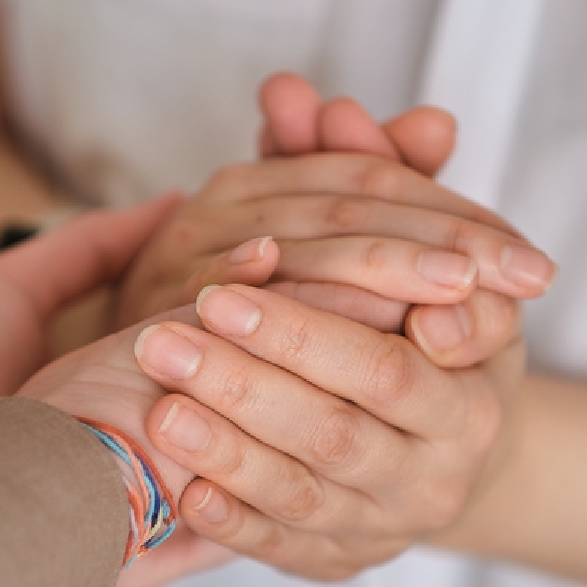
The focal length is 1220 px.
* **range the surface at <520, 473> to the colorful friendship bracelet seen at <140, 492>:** 177 mm
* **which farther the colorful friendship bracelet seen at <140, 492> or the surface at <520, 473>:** the surface at <520, 473>
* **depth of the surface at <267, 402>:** 410 mm
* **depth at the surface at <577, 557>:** 494 mm
